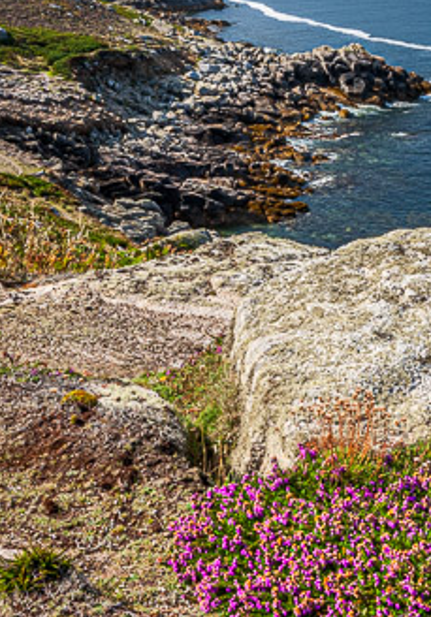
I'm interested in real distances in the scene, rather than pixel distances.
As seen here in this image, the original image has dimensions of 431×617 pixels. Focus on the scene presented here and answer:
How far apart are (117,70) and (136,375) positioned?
48.7m

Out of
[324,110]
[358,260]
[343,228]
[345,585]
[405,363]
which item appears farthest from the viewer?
[324,110]

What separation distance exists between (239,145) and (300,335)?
1691 inches

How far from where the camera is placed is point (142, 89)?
5617cm

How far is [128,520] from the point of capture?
7.51 meters

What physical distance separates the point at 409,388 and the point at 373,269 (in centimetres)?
305

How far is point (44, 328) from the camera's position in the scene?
14450 mm

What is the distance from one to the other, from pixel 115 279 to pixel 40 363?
6.27 metres

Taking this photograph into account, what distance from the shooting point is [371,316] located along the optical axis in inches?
375

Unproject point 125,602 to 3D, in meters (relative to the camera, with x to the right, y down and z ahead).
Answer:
(-0.76, 2.54, 6.48)

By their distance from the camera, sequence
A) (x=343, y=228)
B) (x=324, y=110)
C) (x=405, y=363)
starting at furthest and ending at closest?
(x=324, y=110)
(x=343, y=228)
(x=405, y=363)

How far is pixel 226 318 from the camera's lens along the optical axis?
50.2 ft

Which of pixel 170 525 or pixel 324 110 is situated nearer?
pixel 170 525

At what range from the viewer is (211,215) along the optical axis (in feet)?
131

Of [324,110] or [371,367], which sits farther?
[324,110]

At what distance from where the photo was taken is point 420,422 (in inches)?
303

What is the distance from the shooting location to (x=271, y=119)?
185 feet

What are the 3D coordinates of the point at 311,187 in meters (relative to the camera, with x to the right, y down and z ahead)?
(6.45, -8.17, 44.42)

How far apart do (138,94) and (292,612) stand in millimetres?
53527

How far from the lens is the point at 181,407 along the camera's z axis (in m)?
10.7

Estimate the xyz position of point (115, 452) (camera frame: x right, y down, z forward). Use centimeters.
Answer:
(-116, 166, 851)

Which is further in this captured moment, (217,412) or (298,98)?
(298,98)

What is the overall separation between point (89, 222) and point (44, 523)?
22.7 metres
